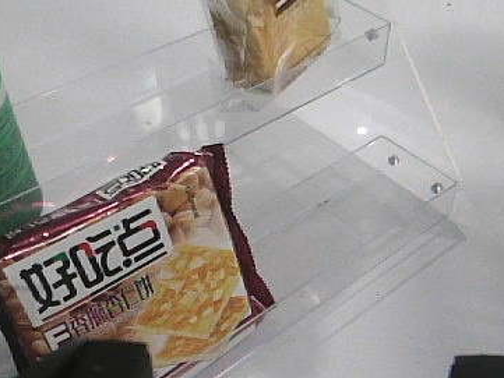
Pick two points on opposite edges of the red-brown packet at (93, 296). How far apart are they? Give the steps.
Real span ≈ 13.7 cm
Edges: (5, 335), (243, 232)
Span in the image = sqrt((243 - 5)^2 + (335 - 232)^2) = 259 px
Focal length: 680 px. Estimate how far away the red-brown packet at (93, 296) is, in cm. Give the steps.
Distance from the camera = focal length * real span / span in the image = 680 * 13.7 / 259 = 36.0 cm
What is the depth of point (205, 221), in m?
0.375
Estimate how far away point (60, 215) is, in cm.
33.7
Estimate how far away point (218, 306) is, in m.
0.400
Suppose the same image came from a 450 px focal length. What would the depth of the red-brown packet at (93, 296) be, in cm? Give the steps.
Distance from the camera = focal length * real span / span in the image = 450 * 13.7 / 259 = 23.8 cm
